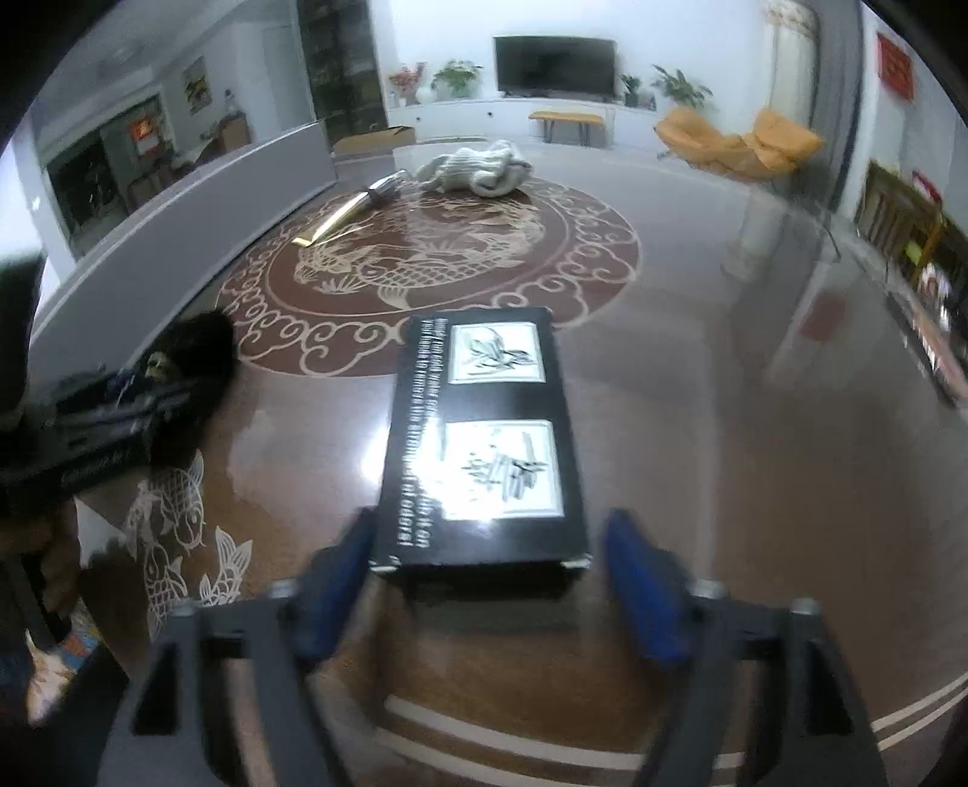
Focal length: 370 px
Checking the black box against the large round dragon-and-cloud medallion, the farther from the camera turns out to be the large round dragon-and-cloud medallion.
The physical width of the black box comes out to 5.2 cm.
